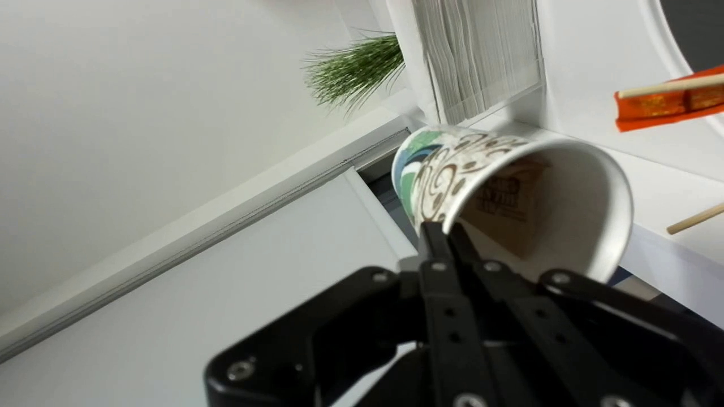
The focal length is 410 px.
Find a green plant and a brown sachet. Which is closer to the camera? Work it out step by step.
Green plant: pixel (348, 72), depth ≈ 93.0 cm
Brown sachet: pixel (499, 211), depth ≈ 23.1 cm
Depths: 23.1 < 93.0
Closer to the camera: brown sachet
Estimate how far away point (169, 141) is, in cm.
125.8
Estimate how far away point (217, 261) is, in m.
1.094
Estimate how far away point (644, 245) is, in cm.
49.7
